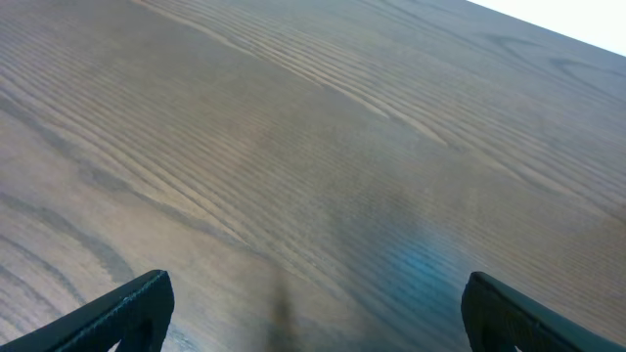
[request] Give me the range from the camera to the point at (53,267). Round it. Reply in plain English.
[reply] The depth at the point at (53,267) is 19 centimetres.
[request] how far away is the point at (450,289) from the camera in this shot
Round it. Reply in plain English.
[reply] From where the picture was taken, the point at (450,289) is about 21 centimetres away.
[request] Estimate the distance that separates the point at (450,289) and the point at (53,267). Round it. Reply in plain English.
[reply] The distance from the point at (450,289) to the point at (53,267) is 25 centimetres.
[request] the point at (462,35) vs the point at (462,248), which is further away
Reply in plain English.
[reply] Comparing how far the point at (462,35) and the point at (462,248) are from the camera, the farther is the point at (462,35).
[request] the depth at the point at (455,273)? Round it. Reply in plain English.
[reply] The distance between the lens and the point at (455,273) is 22 centimetres.
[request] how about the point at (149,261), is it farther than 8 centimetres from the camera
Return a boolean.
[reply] True
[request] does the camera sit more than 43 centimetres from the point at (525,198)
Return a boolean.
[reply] False
